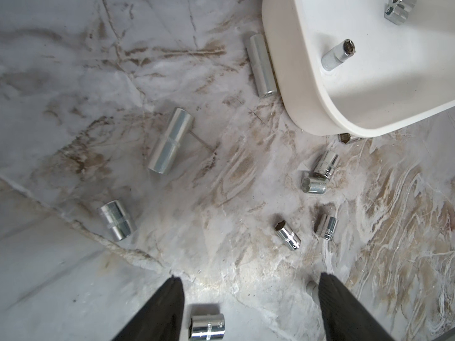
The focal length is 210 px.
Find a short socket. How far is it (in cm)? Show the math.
Position in the image: (207, 326)
Opposite edges: (189, 328), (224, 326)
Apparent size = √((224 − 189)² + (328 − 326)²) = 35 px
Actual size ≈ 2.7 cm
Depth = focal length × actual size ÷ apparent size = 210 × 2.7 ÷ 35 = 16.2 cm
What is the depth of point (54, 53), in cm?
14.1
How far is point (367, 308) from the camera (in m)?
0.240
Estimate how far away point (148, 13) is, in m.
0.163
